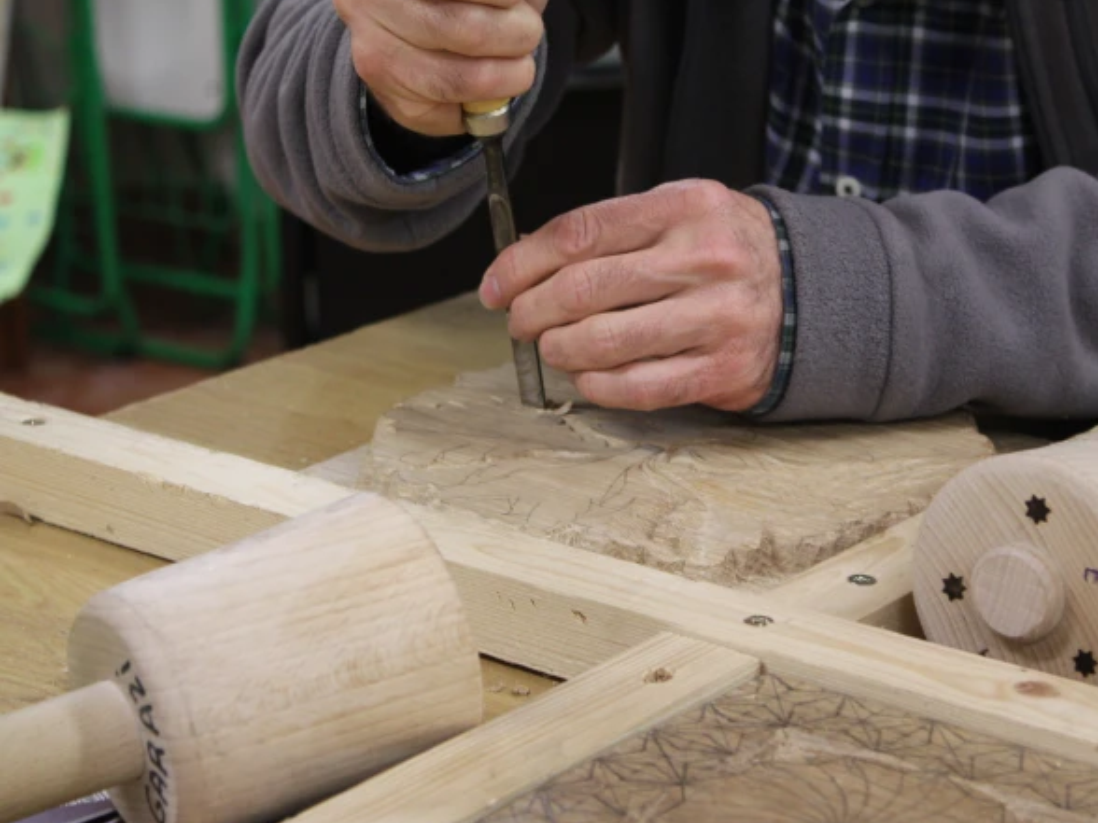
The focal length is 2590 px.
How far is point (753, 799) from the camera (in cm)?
88.8
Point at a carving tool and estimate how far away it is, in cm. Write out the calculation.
Position in the image: (505, 228)
Edges: (482, 101), (534, 407)
Apparent span = sqrt((534 - 482)^2 + (407 - 101)^2) = 310 px
Actual span ≈ 15.1 cm
Depth = focal length * actual span / apparent span = 2590 * 15.1 / 310 = 126.2 cm
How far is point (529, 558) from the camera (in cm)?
106.4
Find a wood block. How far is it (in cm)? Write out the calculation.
Position in the image: (667, 474)
Edges: (370, 458), (992, 452)
Apparent span = sqrt((992 - 370)^2 + (458 - 452)^2) = 622 px
Actual span ≈ 28.4 cm
Depth = focal length * actual span / apparent span = 2590 * 28.4 / 622 = 118.3 cm
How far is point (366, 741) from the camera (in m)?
0.920
